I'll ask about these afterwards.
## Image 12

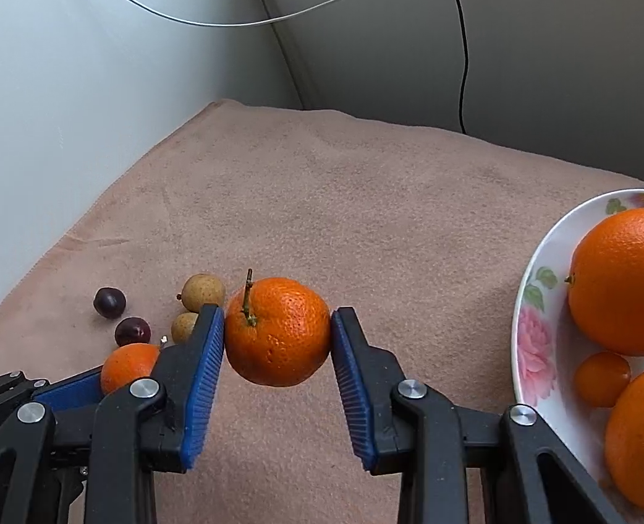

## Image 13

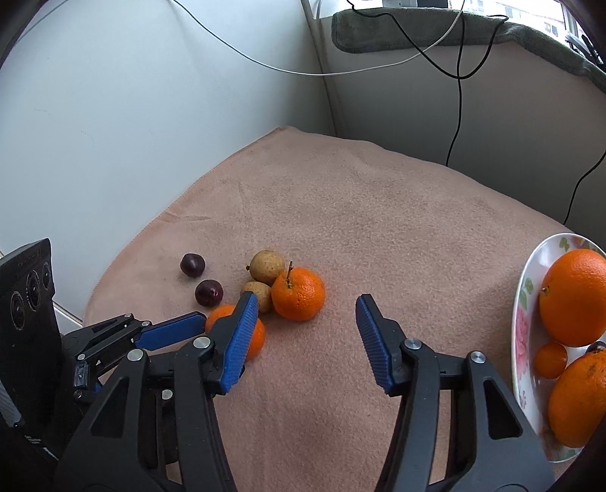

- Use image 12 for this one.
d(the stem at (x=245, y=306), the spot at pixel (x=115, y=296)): 7.2 in.
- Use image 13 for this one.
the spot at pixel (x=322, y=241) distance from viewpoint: 7.9 in.
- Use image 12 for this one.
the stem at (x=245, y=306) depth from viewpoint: 4.6 in.
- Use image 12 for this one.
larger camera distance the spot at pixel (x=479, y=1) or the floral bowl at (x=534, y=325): The spot at pixel (x=479, y=1).
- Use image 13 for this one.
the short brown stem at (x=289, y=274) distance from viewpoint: 6.1 in.
